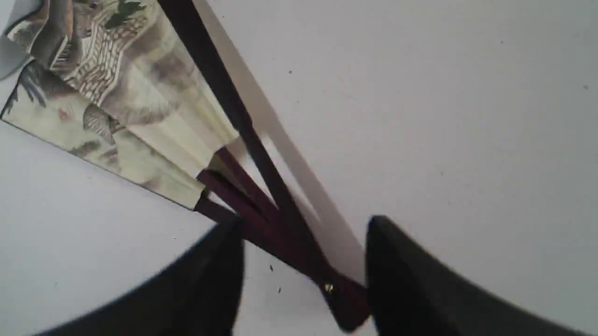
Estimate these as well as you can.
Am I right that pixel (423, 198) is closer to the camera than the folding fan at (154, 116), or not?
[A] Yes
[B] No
[A]
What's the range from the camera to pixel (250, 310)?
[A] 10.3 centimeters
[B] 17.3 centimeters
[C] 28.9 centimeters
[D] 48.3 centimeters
[C]
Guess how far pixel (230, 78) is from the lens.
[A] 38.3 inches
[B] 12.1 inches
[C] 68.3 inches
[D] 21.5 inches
[B]
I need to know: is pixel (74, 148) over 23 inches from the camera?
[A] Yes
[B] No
[B]
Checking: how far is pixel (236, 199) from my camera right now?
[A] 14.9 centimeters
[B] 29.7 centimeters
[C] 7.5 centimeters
[B]
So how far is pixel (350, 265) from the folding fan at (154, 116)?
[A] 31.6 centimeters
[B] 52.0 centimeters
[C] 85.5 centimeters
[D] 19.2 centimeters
[D]
